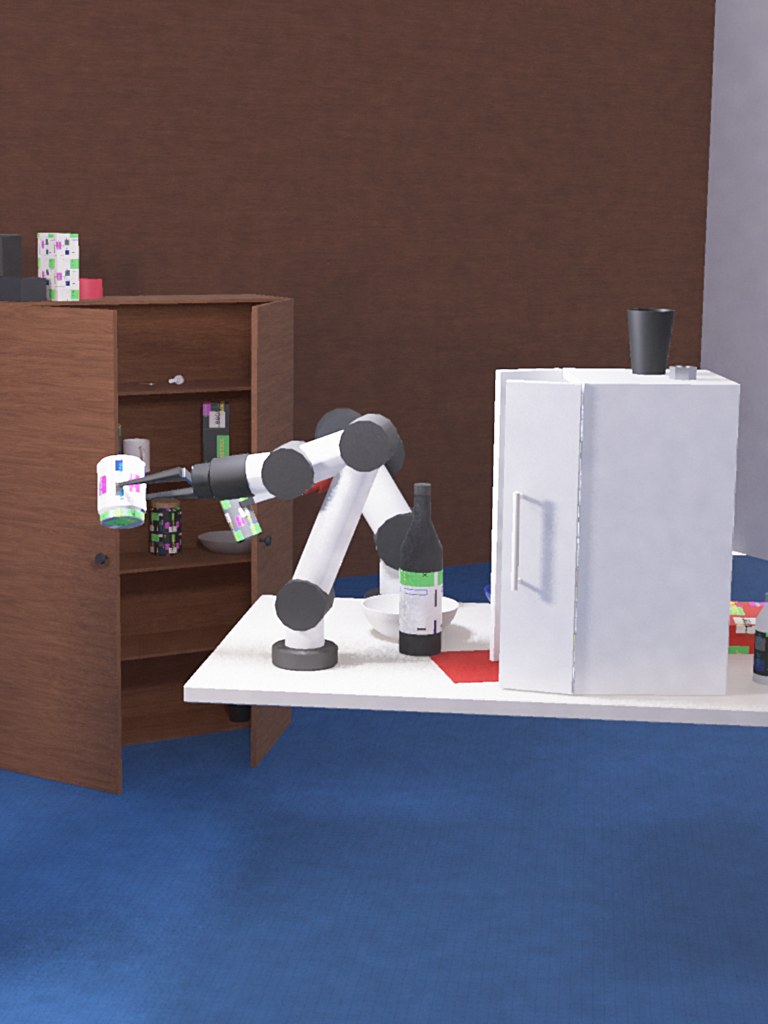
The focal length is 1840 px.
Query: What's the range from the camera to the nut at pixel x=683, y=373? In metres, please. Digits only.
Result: 2.99
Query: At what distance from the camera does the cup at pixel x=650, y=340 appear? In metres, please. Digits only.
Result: 3.05
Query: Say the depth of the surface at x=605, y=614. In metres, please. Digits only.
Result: 2.98
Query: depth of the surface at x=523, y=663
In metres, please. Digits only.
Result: 3.01
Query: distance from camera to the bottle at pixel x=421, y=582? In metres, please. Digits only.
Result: 3.22
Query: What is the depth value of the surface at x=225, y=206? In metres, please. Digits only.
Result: 6.62
